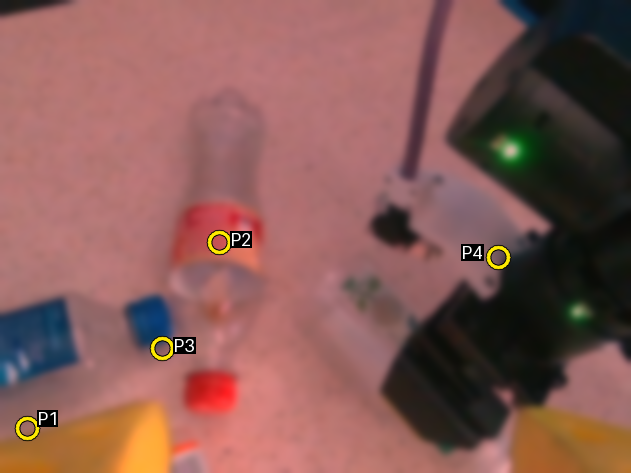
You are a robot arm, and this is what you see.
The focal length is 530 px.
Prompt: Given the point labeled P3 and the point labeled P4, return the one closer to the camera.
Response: The point labeled P4.

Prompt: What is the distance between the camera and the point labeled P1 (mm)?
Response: 315 mm.

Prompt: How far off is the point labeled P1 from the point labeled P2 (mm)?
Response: 157 mm.

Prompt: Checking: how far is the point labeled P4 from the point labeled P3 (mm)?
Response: 227 mm.

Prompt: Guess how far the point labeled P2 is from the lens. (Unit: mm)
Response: 338 mm.

